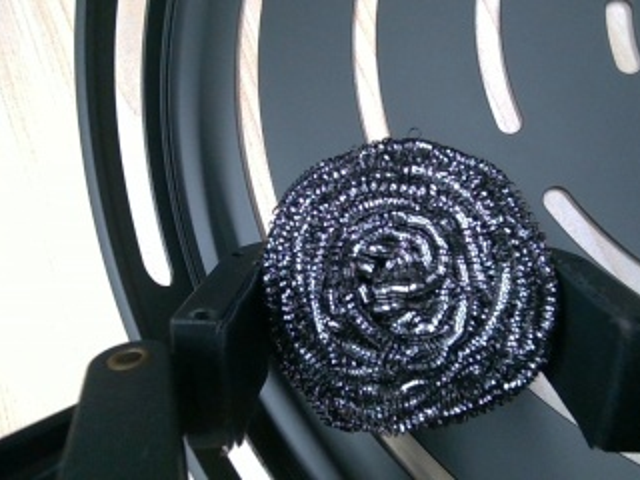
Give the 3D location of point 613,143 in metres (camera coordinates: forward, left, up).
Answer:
(0.120, -0.086, 0.029)

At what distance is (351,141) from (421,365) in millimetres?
85

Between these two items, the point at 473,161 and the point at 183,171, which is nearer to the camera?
the point at 473,161

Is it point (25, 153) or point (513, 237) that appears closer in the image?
point (513, 237)

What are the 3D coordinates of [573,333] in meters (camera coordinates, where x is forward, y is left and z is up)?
(0.074, -0.046, -0.017)

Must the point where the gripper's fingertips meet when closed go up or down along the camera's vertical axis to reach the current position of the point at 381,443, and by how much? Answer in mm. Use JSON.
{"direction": "down", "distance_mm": 49}

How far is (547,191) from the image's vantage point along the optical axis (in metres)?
0.12

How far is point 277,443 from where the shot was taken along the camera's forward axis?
127 mm

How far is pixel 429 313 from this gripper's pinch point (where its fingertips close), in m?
0.04

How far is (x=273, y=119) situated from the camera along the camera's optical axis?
0.14 metres

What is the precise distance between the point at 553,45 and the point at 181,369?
137mm

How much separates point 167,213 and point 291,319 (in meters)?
0.08

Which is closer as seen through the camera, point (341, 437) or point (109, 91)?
point (341, 437)

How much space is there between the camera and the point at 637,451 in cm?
6.5

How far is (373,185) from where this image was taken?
3.03 inches

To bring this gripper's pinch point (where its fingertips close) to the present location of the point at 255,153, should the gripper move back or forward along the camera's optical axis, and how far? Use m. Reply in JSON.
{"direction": "forward", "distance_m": 0.032}

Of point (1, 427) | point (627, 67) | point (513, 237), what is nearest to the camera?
point (513, 237)

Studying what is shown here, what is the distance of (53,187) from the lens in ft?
0.52

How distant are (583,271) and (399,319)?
0.04 meters

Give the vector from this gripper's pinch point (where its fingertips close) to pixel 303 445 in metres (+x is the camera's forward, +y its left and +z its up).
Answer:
(0.015, 0.023, -0.051)

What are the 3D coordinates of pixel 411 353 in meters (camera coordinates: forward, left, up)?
(0.071, -0.015, -0.019)

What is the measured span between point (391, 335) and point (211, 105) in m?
0.11

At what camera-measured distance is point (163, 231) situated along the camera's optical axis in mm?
145

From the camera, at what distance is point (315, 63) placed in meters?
0.14

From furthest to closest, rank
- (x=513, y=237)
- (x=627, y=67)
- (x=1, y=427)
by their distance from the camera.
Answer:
(x=1, y=427), (x=627, y=67), (x=513, y=237)

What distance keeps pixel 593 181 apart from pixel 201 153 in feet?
0.40

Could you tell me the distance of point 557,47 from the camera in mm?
128
